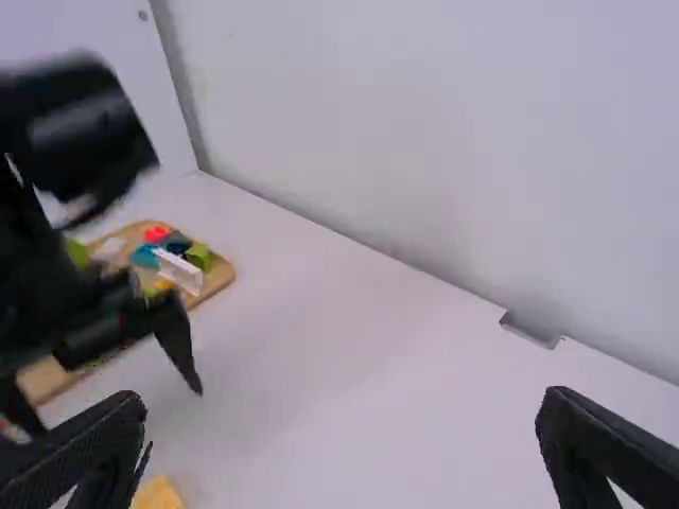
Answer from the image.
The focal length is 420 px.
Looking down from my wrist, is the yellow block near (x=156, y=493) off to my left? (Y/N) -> Y.
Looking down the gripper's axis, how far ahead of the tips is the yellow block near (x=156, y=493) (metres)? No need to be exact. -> 0.15 metres.
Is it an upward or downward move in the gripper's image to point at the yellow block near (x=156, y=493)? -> Down.
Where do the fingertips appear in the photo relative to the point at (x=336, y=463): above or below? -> Above.
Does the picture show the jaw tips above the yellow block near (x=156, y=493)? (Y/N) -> Y.
